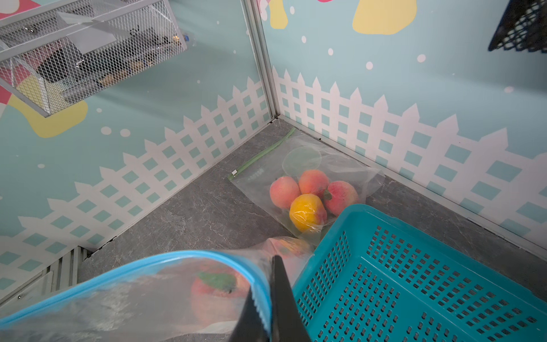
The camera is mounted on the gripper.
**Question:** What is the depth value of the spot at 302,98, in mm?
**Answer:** about 602 mm

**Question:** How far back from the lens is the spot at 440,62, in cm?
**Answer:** about 30.7 cm

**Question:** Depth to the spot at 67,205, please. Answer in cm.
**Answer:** about 48.2 cm

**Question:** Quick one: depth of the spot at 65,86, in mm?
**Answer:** about 291 mm

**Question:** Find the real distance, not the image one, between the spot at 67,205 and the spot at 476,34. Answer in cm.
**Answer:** about 86.3 cm

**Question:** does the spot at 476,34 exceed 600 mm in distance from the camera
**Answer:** no

